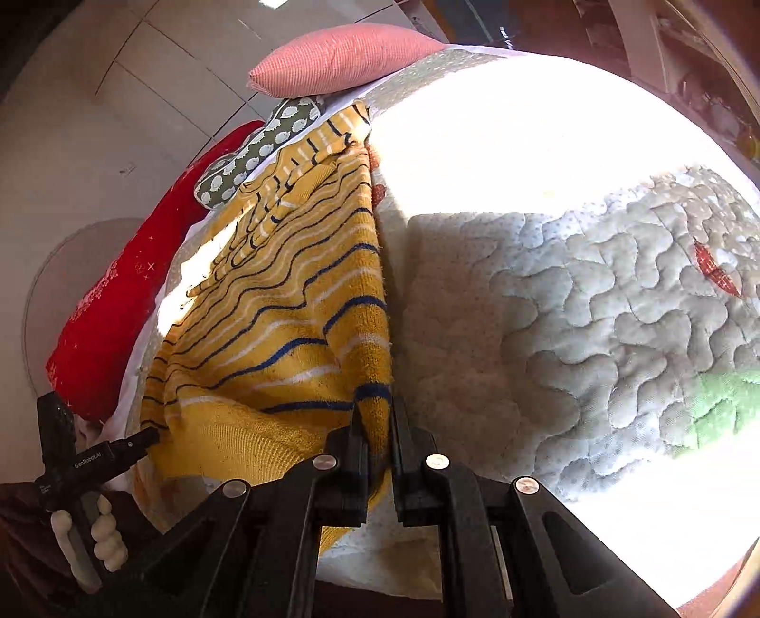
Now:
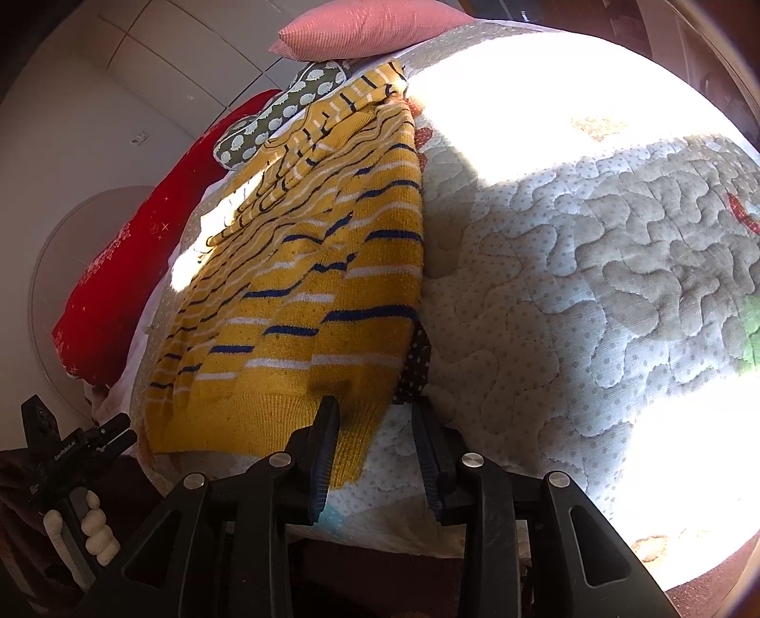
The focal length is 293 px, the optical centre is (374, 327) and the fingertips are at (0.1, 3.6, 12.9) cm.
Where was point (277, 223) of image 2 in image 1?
[247, 282]
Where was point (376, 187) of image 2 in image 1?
[336, 254]
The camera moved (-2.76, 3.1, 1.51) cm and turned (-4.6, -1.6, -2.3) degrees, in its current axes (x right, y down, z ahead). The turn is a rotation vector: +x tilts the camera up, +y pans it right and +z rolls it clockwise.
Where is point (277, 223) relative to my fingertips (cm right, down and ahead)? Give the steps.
Match in image 1: (247, 282)
Lens distortion: too large to triangulate
Depth by eye ≈ 26.2 cm
Right of the camera ≈ -9.5 cm
Down from the camera ≈ -10.2 cm
From the fingertips = (right, down, depth) - fingertips = (-9.5, -10.2, 26.2) - (0.1, 3.6, 12.9) = (-9.6, -13.8, 13.3) cm
Is that point where the fingertips would close? no
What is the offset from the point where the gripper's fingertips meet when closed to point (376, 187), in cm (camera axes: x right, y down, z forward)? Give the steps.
Match in image 1: (336, 254)
Lens distortion: too large to triangulate
Depth by eye ≈ 17.5 cm
Right of the camera ≈ 0.1 cm
Down from the camera ≈ -9.1 cm
From the fingertips = (right, down, depth) - fingertips = (0.1, -9.1, 17.5) - (0.1, 3.6, 12.9) = (0.0, -12.7, 4.6) cm
Is that point where the fingertips would close? no
